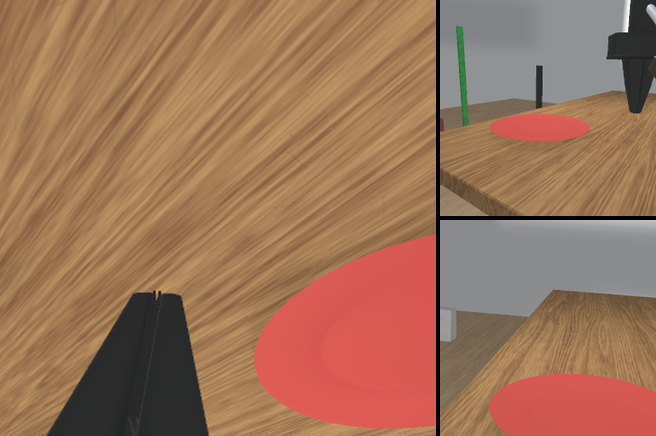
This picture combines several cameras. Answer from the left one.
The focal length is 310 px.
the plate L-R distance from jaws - 175 millimetres to the right.
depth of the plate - 230 millimetres.
